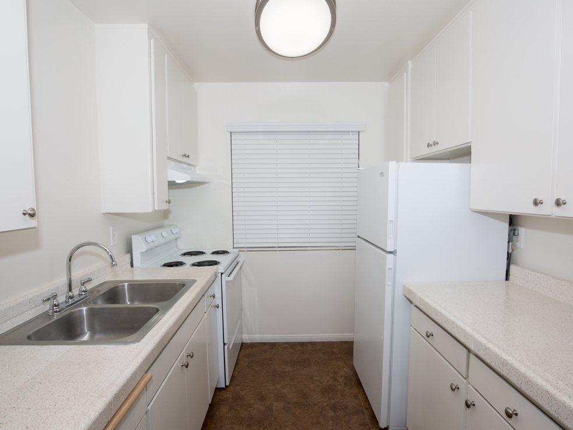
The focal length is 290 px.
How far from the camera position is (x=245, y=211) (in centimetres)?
282

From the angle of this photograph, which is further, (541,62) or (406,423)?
(406,423)

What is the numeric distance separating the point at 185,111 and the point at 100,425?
220 centimetres

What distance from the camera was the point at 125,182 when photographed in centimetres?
181

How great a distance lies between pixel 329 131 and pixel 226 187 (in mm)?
1131

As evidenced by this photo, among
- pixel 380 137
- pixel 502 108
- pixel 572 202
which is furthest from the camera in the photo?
pixel 380 137

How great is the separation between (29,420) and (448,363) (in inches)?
55.6

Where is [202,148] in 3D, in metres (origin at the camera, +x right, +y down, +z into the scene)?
(-0.80, -0.64, 2.79)

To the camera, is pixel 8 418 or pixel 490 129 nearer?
pixel 8 418

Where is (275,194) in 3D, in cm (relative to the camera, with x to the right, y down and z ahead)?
(-11, -20, 281)

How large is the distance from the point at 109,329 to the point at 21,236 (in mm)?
569

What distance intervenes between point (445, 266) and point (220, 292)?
4.88 ft

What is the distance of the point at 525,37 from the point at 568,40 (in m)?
0.20

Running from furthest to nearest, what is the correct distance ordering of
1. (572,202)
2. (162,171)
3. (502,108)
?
(162,171) → (502,108) → (572,202)

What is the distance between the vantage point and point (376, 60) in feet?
7.43

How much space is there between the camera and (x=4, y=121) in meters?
0.88

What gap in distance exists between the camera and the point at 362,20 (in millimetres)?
1717

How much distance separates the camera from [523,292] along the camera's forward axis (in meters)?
1.44

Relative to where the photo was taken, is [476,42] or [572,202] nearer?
[572,202]

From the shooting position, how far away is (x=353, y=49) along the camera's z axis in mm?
2082

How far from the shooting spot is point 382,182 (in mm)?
1649

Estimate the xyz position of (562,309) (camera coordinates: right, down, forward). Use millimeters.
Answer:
(1233, 421, 1244)

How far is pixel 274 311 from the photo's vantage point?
2.83 metres
